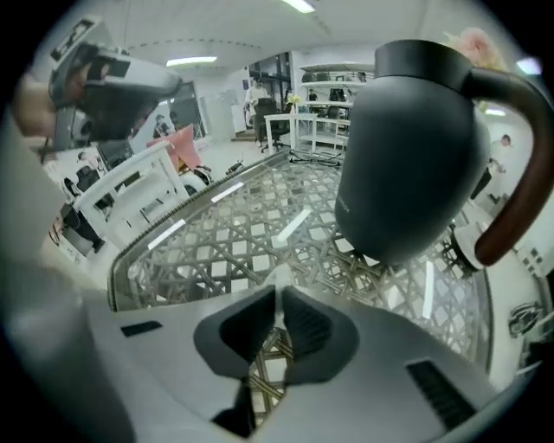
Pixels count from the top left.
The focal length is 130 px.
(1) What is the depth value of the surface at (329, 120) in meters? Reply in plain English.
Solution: Looking through the camera, the surface at (329, 120) is about 2.15 meters away.
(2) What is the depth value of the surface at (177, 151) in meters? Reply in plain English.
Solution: Looking through the camera, the surface at (177, 151) is about 1.22 meters away.
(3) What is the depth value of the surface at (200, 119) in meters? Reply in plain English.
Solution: Looking through the camera, the surface at (200, 119) is about 3.55 meters away.
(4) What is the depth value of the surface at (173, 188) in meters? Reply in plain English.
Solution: Looking through the camera, the surface at (173, 188) is about 0.62 meters away.
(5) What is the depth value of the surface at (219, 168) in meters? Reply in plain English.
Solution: Looking through the camera, the surface at (219, 168) is about 2.20 meters away.
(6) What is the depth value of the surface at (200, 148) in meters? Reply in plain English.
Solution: Looking through the camera, the surface at (200, 148) is about 3.64 meters away.
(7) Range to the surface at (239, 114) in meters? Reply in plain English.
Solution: The scene depth at the surface at (239, 114) is 3.98 meters.
